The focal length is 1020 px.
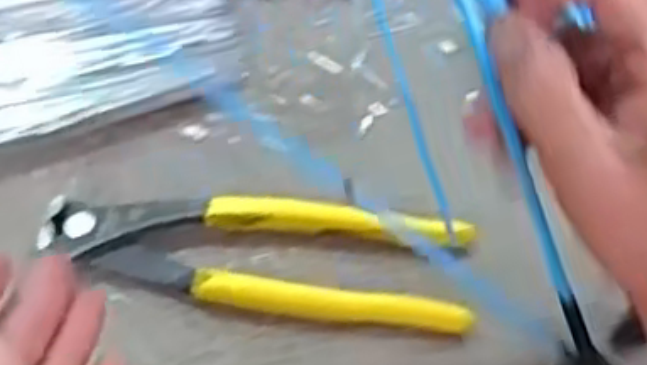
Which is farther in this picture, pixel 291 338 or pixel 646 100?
pixel 291 338

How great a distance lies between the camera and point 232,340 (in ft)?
1.279

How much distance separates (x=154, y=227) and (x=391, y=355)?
0.105 metres

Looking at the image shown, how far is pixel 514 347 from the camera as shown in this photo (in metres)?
0.377

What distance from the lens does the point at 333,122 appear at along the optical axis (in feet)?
1.484

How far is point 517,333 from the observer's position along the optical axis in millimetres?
378

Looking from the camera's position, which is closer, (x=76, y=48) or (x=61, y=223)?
(x=61, y=223)

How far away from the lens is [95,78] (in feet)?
1.476

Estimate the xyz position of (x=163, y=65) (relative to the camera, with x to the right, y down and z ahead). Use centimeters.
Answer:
(-7.1, -5.2, 45.9)

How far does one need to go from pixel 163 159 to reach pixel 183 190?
1.8 centimetres

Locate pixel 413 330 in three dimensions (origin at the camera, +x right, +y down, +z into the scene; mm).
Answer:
(34, 57, 391)

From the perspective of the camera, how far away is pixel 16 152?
1.434 feet

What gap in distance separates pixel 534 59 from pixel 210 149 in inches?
6.98

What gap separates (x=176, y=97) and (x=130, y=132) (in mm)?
27

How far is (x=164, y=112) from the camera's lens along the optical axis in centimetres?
44.8

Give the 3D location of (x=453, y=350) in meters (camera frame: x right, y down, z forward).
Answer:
(0.049, 0.064, 0.385)

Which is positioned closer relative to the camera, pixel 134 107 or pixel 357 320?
pixel 357 320

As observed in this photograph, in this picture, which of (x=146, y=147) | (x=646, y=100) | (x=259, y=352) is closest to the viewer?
(x=646, y=100)

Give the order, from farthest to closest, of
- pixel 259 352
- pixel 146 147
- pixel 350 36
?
pixel 350 36 > pixel 146 147 > pixel 259 352

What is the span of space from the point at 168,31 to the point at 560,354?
225 mm

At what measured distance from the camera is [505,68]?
0.312 m

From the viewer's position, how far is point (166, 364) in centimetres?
38.1

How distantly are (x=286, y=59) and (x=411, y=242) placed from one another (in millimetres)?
112
